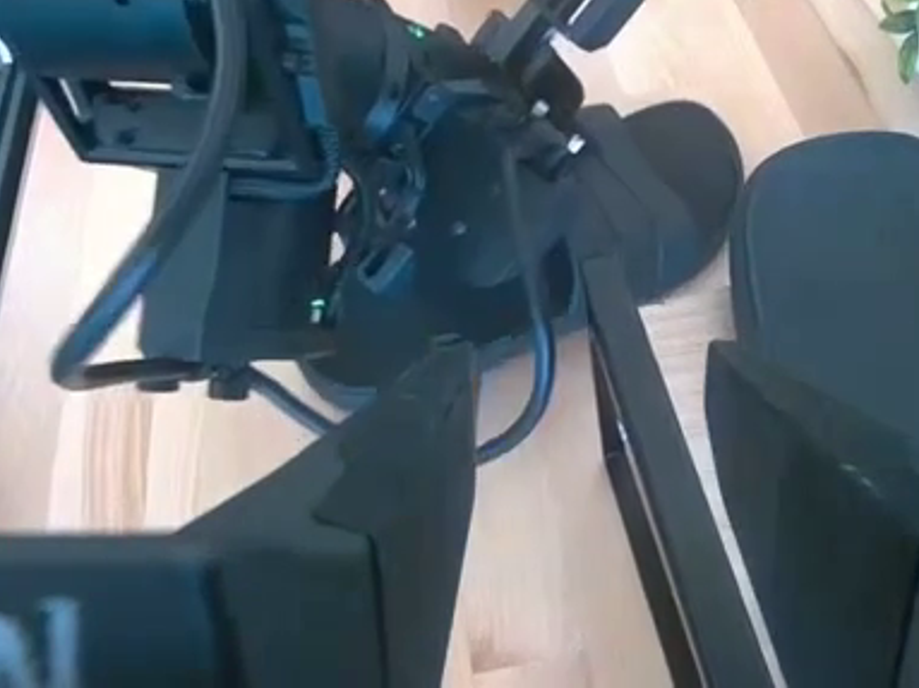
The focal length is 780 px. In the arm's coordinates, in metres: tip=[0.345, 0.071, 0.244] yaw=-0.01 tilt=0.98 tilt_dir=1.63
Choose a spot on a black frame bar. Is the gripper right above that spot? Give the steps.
Black frame bar: pixel (639, 423)
Spot straight below the gripper: (616, 663)
Gap right in the image ~ 0.009 m
Gap up in the image ~ 0.028 m
Image right, in the arm's axes = (cos(yaw), sin(yaw)) = (cos(-0.01), sin(-0.01)) = (1.000, -0.010)
Image up, in the arm's axes = (-sin(yaw), cos(yaw)) = (0.010, 1.000)
Move = gap right * image right + gap up * image up = 0.009 * (1.000, -0.010) + 0.028 * (0.010, 1.000) = (0.009, 0.028) m
Goal = tip + move = (0.345, 0.071) + (0.009, 0.028) = (0.354, 0.099) m
Length of the move = sqrt(0.009**2 + 0.028**2) = 0.029 m
Lined up (within 0.02 m)? 0.029 >= 0.02, so no
